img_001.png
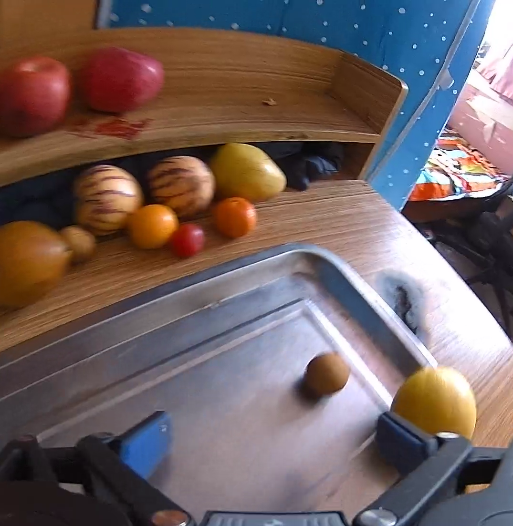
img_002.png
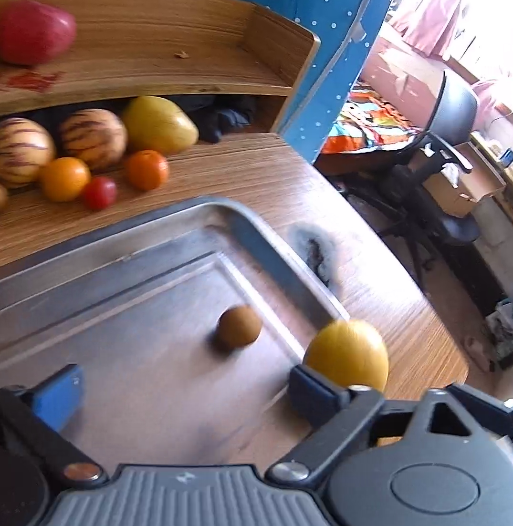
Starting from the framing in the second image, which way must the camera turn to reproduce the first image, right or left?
left
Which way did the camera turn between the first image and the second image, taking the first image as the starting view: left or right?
right
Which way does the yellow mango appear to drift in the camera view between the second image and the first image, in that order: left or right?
right
